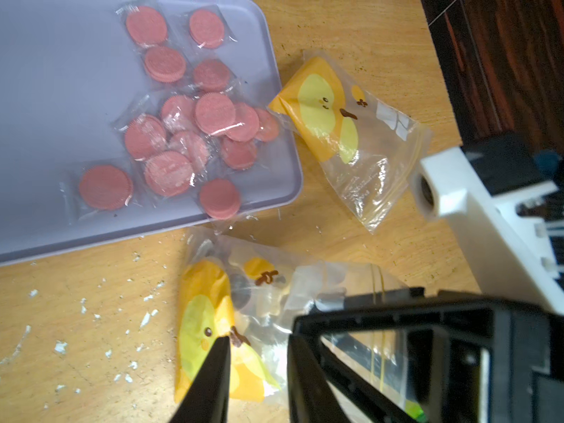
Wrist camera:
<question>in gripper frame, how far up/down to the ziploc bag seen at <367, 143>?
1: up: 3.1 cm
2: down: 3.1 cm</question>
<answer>1: up: 3.1 cm</answer>
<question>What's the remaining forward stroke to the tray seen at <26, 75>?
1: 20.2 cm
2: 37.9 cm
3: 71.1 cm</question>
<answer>1: 20.2 cm</answer>
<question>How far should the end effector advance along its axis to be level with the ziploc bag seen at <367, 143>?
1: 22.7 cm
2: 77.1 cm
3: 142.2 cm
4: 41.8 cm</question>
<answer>1: 22.7 cm</answer>
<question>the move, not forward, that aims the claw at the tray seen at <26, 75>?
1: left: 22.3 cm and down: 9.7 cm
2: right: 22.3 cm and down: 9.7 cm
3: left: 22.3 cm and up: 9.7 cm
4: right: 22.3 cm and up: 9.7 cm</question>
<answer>3: left: 22.3 cm and up: 9.7 cm</answer>
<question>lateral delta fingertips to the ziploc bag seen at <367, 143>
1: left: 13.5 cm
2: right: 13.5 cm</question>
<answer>2: right: 13.5 cm</answer>
